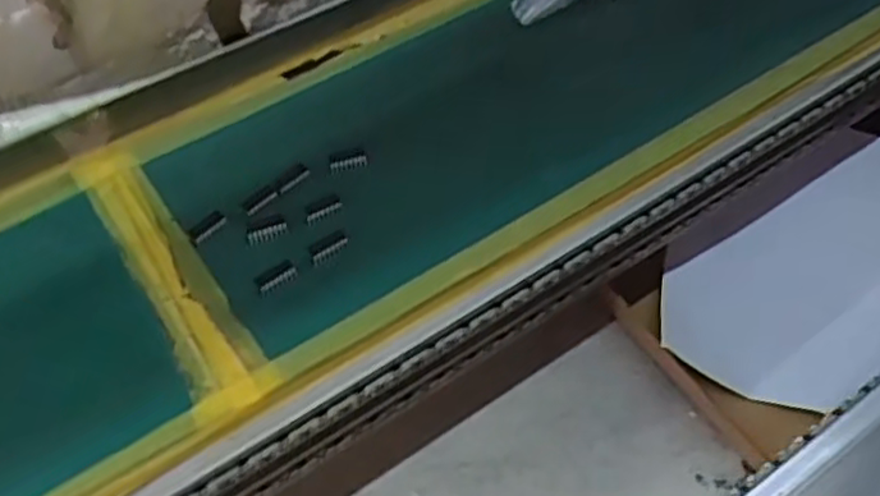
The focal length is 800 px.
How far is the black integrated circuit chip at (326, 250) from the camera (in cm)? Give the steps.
Edge pixels: (310, 259), (347, 235)
True size ≈ 2.1 cm
Size in the image = sqrt((347 - 310)^2 + (259 - 235)^2) = 44 px
Depth = focal length * true size / size in the image = 800 * 2.1 / 44 = 38.2 cm
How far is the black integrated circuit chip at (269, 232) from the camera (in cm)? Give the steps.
Edge pixels: (245, 238), (286, 222)
True size ≈ 2.1 cm
Size in the image = sqrt((286 - 245)^2 + (238 - 222)^2) = 44 px
Depth = focal length * true size / size in the image = 800 * 2.1 / 44 = 38.2 cm
